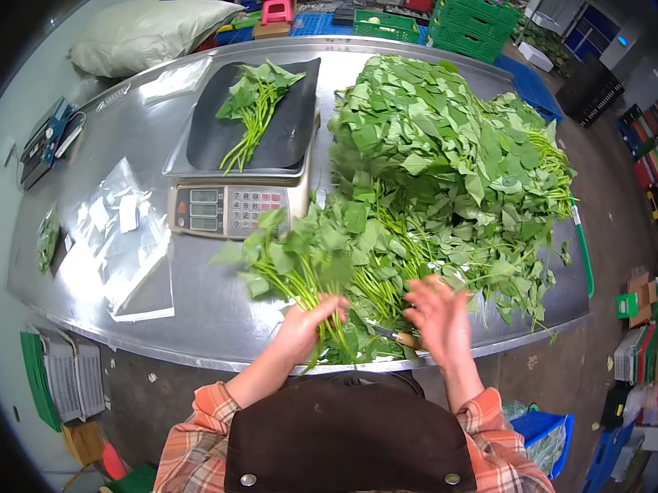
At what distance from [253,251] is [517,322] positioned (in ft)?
2.042

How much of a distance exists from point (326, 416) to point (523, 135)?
63.6 cm

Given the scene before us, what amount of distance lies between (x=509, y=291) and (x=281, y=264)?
0.522m

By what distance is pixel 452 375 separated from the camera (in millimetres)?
305

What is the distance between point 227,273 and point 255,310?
98 mm

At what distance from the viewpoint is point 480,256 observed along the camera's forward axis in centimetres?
51.4

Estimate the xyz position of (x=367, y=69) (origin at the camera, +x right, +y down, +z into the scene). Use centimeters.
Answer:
(7.2, -37.7, 43.8)

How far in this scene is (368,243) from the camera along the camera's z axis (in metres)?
0.475

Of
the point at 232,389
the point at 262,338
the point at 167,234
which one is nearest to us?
the point at 232,389

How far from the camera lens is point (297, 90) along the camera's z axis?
510mm

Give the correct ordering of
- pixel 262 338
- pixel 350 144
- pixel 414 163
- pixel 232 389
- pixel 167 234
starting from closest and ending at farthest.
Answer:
pixel 232 389 < pixel 414 163 < pixel 350 144 < pixel 262 338 < pixel 167 234

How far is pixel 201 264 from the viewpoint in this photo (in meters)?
0.508

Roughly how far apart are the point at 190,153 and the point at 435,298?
0.547 m

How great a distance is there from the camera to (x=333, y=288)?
0.362 m

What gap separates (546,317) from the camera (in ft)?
1.592

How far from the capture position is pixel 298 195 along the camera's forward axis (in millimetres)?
491

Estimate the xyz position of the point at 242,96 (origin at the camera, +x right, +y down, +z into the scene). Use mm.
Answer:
(-197, -326, 465)

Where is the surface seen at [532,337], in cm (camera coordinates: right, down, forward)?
(47.6, 22.0, 42.9)

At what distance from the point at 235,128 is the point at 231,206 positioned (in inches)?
6.86

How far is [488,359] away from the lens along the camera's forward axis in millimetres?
1165

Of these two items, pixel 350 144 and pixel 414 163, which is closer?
pixel 414 163

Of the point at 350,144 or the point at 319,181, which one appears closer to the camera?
the point at 350,144
